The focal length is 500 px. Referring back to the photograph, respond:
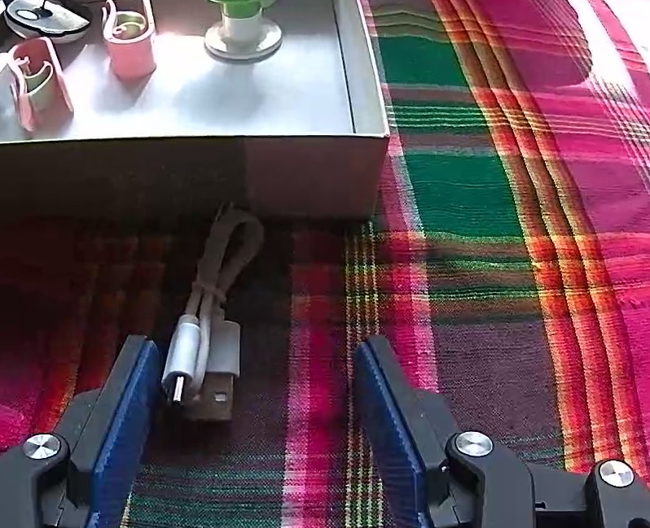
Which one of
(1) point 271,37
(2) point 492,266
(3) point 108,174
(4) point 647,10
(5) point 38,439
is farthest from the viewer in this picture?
(4) point 647,10

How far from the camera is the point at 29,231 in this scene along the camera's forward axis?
0.469 ft

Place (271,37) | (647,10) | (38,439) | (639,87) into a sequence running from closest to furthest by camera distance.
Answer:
(38,439) < (271,37) < (639,87) < (647,10)

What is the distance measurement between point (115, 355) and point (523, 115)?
177 mm

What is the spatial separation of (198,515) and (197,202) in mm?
86

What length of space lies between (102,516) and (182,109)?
0.147 metres

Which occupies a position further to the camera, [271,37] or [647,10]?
[647,10]

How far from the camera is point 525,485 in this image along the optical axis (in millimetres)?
73

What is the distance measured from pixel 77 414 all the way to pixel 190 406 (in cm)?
3.7

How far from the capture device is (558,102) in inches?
7.87

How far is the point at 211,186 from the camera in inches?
5.35

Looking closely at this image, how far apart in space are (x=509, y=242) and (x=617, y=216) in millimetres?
53

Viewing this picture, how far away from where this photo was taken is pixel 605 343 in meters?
0.138

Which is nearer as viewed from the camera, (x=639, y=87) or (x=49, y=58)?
(x=49, y=58)

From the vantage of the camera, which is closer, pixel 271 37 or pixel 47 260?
pixel 47 260

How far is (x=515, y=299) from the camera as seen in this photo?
0.145m

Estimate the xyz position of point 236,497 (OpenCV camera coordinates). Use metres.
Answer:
(-0.019, 0.056, 0.110)

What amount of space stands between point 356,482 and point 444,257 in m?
0.071

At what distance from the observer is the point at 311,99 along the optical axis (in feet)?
0.597

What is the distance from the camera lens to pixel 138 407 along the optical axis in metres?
0.097

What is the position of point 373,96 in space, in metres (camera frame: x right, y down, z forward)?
(0.015, -0.050, 0.144)

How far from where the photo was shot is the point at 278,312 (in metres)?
0.137

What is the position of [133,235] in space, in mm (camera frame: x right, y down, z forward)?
(-59, -8, 146)
